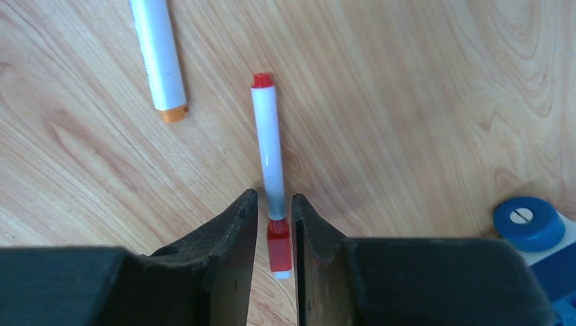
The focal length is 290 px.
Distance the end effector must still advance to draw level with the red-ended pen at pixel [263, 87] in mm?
Roughly 19 millimetres.
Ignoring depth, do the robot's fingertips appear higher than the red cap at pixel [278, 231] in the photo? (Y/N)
Y.
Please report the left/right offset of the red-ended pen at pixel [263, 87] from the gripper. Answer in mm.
3 millimetres left.
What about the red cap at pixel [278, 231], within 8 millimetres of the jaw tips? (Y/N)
N.
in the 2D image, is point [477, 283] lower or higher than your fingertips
Lower.
